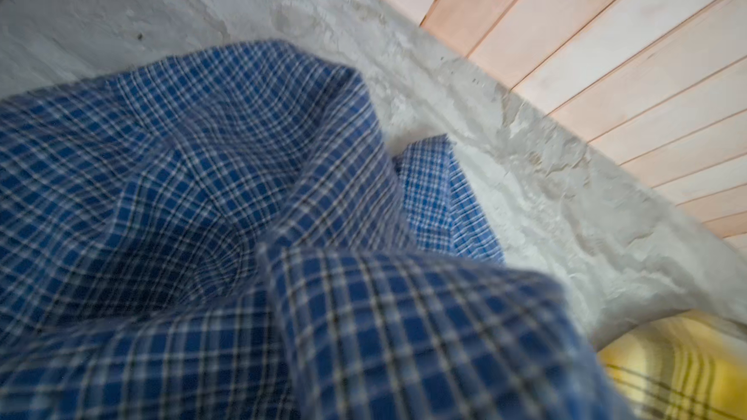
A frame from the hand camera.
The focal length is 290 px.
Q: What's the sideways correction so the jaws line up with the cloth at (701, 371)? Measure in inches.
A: right: 11.1 in
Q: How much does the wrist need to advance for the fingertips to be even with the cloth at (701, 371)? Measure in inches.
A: around 3.7 in
